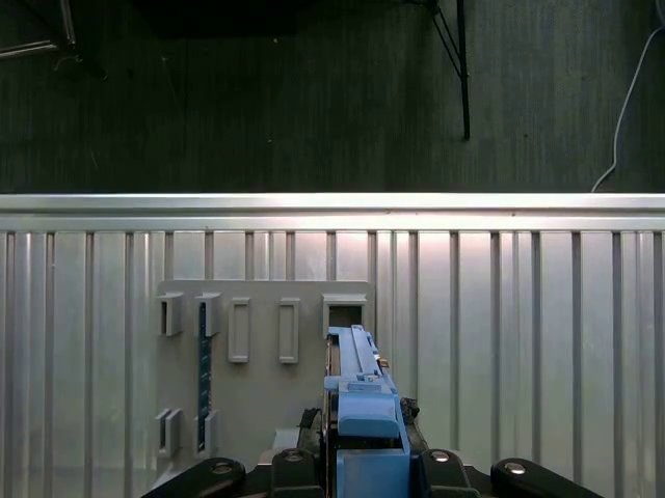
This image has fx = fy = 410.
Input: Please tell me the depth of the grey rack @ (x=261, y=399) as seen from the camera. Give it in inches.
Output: 15.2
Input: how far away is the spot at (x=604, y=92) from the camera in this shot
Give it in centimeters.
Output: 122.9
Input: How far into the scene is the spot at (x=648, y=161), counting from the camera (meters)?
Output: 1.216
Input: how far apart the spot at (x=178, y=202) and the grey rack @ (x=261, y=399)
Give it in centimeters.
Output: 20.5
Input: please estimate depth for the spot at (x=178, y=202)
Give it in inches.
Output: 15.6
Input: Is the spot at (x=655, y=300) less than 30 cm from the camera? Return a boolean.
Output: false
